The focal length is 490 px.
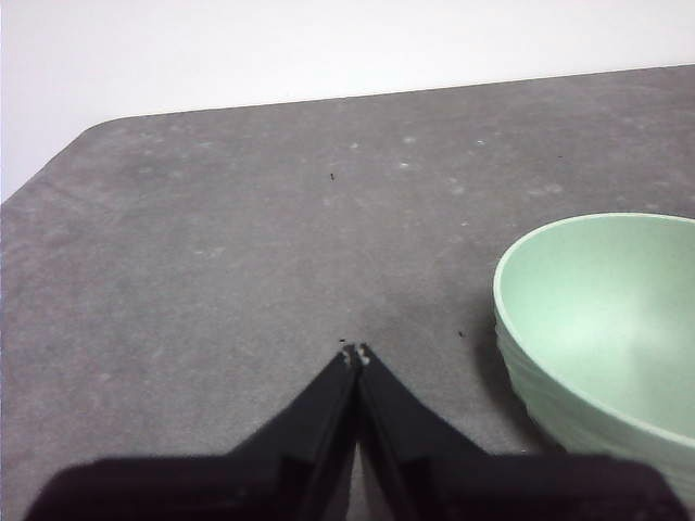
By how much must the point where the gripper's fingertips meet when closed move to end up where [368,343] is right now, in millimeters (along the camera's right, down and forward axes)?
(8, 24, 173)

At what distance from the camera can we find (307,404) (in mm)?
96

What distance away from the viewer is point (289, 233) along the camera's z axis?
42.5 cm

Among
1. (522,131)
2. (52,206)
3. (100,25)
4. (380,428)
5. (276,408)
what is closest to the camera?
(380,428)

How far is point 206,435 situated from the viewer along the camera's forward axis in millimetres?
258

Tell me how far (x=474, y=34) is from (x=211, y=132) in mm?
401

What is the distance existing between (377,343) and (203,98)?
1.903ft

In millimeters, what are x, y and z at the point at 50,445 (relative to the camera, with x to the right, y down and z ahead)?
(-161, 97, 260)

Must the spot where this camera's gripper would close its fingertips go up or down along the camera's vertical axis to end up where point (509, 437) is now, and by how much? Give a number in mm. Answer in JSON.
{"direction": "down", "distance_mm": 60}

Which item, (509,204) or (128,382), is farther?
(509,204)

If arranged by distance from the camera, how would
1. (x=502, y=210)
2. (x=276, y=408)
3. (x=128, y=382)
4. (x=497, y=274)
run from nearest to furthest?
(x=497, y=274), (x=276, y=408), (x=128, y=382), (x=502, y=210)

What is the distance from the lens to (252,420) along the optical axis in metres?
0.264

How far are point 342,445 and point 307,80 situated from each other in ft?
2.332

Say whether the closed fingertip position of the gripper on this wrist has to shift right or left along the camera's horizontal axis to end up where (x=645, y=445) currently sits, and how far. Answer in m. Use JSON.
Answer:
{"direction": "right", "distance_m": 0.094}

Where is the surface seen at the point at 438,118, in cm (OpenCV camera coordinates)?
(10.7, -18.6, 64.2)

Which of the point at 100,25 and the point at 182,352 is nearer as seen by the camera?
the point at 182,352

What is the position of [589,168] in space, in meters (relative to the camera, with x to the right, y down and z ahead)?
(0.229, -0.091, 0.488)

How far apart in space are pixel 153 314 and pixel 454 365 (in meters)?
0.209

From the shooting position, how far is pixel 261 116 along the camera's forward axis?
708 mm

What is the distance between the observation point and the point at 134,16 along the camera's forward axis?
2.213 feet

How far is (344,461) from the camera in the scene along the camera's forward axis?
109 mm

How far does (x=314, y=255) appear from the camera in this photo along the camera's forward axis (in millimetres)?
394

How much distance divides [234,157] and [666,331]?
0.470 metres

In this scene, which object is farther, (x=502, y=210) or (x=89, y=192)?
(x=89, y=192)

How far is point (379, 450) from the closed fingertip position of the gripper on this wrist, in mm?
44

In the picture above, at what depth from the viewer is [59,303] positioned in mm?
365

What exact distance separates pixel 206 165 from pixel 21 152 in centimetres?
39.5
